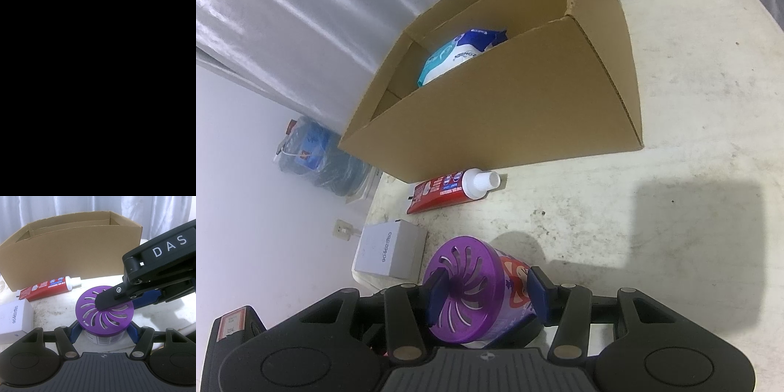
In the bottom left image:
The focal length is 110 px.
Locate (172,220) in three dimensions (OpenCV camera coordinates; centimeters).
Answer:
(44.6, -45.6, 47.2)

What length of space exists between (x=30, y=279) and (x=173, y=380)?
0.876 feet

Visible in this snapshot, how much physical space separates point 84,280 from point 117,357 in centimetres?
19.5

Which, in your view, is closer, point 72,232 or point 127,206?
point 72,232

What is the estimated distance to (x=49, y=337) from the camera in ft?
0.295

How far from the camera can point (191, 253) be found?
1.59 inches

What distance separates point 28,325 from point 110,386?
16.2 cm

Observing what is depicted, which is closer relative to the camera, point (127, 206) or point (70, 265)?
point (70, 265)

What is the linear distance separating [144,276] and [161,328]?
0.446ft

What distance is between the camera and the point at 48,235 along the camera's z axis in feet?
0.517

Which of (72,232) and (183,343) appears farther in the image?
(72,232)

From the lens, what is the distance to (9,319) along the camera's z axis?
0.138 m

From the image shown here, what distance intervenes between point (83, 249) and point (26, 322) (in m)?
0.152

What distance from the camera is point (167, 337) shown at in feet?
0.240

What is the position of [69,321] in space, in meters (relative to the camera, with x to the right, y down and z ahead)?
(-0.045, 0.043, 0.175)

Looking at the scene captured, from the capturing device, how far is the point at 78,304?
0.416 feet

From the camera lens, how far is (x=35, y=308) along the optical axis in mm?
193

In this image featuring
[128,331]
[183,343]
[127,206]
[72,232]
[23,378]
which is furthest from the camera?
[127,206]

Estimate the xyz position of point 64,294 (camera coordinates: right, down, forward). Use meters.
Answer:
(-0.065, 0.002, 0.214)

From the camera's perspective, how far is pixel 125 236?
175 millimetres

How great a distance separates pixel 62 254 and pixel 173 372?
0.212 meters

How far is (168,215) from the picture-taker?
0.458 meters

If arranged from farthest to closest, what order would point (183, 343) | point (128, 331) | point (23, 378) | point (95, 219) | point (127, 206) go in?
point (127, 206) > point (95, 219) > point (128, 331) > point (183, 343) > point (23, 378)
